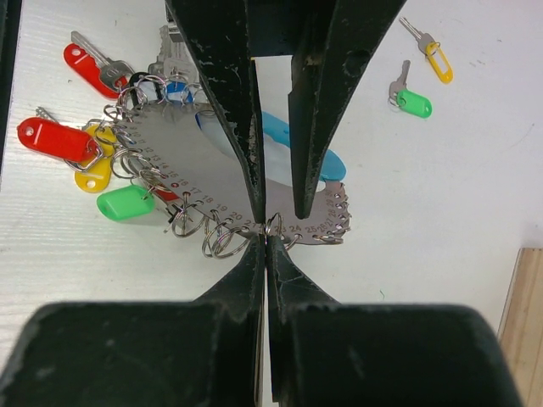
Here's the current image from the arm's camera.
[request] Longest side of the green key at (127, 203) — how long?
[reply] 0.035 m
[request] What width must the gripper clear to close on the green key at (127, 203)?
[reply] 0.021 m
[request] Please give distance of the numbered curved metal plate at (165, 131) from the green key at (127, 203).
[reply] 0.056 m
